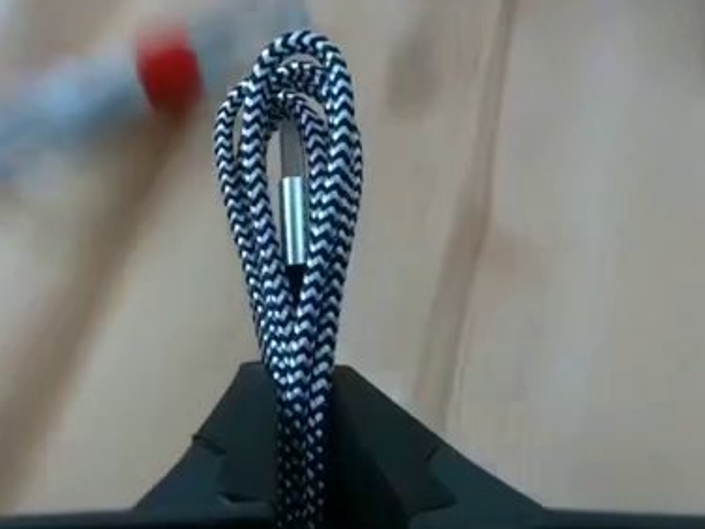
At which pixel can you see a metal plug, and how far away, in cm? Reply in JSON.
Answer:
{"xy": [300, 233], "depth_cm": 9.7}

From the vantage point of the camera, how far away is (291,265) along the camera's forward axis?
9.6 centimetres

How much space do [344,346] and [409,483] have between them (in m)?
0.117

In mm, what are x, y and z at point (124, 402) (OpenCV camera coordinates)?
(-64, 39, 162)

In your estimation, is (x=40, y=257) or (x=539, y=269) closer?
(x=40, y=257)

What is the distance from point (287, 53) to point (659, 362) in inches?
6.09

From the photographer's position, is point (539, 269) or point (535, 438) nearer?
point (535, 438)

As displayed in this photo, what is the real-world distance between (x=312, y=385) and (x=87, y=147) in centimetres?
14.9

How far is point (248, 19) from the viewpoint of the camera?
0.783ft

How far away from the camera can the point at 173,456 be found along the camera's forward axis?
158 millimetres

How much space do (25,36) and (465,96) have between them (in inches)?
6.60

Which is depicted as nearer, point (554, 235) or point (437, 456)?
point (437, 456)

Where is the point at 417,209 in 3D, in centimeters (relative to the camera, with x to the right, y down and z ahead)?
(2.0, -1.8, 20.9)

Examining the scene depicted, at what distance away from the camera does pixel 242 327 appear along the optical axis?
0.179 metres

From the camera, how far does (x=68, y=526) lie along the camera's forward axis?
3.3 centimetres

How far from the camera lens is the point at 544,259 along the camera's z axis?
0.207m

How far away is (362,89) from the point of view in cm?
23.1

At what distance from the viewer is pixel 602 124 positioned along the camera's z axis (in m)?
0.240
